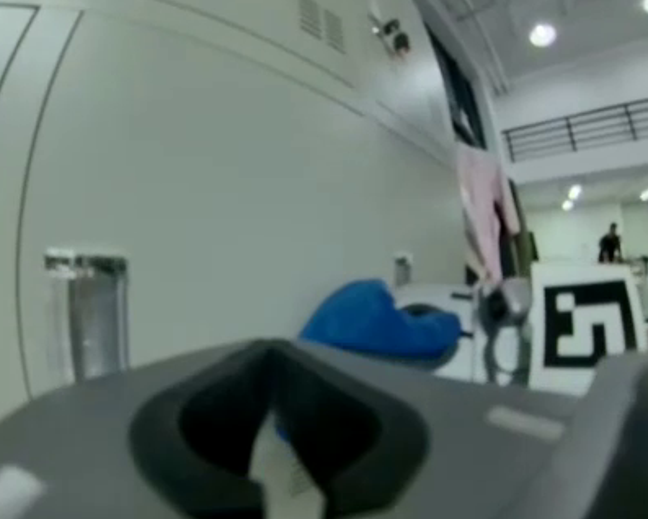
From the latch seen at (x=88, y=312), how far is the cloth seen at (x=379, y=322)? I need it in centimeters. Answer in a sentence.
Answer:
Measured in 3D, the distance from the latch seen at (x=88, y=312) to the cloth seen at (x=379, y=322) is 15.7 centimeters.
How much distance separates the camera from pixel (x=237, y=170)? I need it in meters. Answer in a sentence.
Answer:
From the lens, pixel (x=237, y=170) is about 0.143 meters away.
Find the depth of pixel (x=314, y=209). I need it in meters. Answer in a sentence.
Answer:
Looking through the camera, pixel (x=314, y=209) is about 0.190 meters away.
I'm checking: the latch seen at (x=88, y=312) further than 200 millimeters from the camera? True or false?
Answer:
False.
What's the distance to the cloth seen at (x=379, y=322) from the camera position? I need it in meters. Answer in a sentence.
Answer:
The distance between the lens and the cloth seen at (x=379, y=322) is 0.146 meters.
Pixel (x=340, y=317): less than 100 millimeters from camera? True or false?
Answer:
False.
